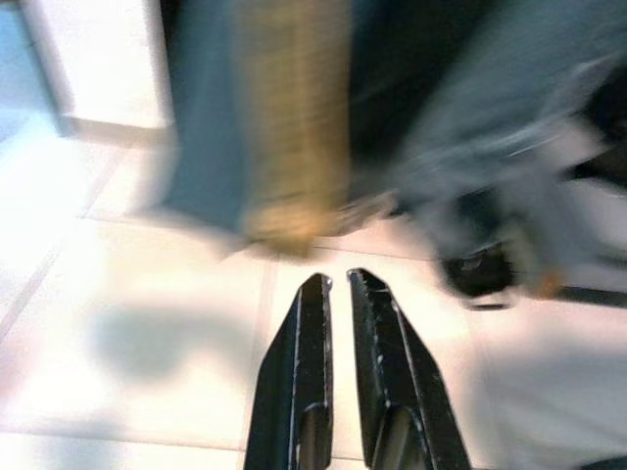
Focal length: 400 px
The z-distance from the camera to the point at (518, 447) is 85.9 cm.
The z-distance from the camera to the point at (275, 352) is 8.0 cm.
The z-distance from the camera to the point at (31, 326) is 86.3 cm.
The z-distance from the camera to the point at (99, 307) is 90.9 cm.
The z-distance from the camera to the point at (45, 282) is 92.6 cm.
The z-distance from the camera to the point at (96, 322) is 89.0 cm.
